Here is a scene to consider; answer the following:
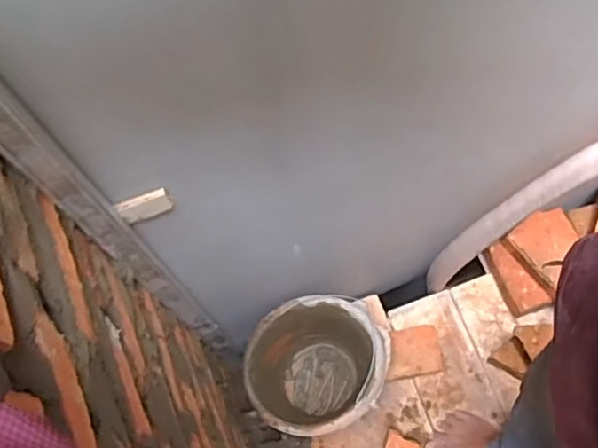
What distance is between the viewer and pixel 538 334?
45.87 inches

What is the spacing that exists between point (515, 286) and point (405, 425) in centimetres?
38.2

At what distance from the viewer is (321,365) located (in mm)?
1248

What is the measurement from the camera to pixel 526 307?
1.252m

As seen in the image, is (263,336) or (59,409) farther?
(263,336)

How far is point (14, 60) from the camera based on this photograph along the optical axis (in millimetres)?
458

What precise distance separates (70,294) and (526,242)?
1.005 meters

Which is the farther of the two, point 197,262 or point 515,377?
point 515,377

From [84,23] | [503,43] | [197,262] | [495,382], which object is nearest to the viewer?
[84,23]

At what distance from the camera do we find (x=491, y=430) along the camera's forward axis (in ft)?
3.900

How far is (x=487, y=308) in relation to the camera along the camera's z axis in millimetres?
1300

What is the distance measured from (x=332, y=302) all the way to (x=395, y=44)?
2.013ft

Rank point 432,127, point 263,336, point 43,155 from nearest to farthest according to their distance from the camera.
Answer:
point 43,155, point 432,127, point 263,336

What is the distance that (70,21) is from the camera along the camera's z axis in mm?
459

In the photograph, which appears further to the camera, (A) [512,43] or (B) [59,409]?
(A) [512,43]

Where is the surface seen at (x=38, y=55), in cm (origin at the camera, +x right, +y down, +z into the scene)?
(-19.0, -12.3, 46.6)

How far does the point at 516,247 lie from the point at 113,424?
3.282 feet

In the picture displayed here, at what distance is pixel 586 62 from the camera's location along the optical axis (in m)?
0.769

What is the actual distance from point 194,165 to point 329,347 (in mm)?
681

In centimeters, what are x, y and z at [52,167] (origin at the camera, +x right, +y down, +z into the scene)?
(-21.4, -4.9, 54.8)

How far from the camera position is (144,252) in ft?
2.462

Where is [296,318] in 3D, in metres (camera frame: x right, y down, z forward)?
(-0.003, 0.183, 1.168)

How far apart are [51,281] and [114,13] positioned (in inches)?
8.49
